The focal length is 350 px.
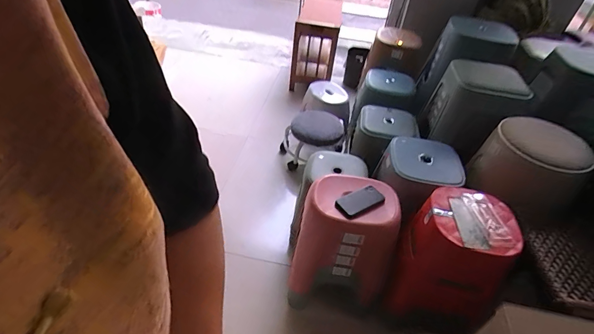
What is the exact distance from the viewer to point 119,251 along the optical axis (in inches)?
7.11

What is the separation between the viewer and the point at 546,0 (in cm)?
170.4

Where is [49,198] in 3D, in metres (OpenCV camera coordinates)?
(-0.113, 0.014, 0.157)

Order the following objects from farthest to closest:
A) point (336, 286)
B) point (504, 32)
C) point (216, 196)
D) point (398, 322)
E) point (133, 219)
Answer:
point (504, 32)
point (336, 286)
point (398, 322)
point (216, 196)
point (133, 219)

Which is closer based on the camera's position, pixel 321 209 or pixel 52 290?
pixel 52 290

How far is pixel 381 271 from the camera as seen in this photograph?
3.914 ft

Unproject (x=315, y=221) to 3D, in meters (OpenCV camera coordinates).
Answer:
(0.058, 0.170, 1.072)

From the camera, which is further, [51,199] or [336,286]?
[336,286]

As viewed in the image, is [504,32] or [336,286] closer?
[336,286]

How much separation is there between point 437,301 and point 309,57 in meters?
1.819

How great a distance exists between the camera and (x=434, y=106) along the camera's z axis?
1.614 m

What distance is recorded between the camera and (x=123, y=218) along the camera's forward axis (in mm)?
178

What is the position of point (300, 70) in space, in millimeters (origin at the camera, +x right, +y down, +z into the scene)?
(25, -688, 2476)

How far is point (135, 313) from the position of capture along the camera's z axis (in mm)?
185

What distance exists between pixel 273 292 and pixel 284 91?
1.711 meters

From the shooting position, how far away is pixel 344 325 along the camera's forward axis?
4.070 feet

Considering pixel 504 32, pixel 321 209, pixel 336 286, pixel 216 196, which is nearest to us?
pixel 216 196

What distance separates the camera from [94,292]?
17.3 centimetres

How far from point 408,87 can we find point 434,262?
3.242 feet

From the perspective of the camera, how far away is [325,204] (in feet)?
3.450

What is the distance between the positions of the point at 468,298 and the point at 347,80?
1.935m

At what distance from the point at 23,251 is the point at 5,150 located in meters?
0.044

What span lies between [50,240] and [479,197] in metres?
1.206
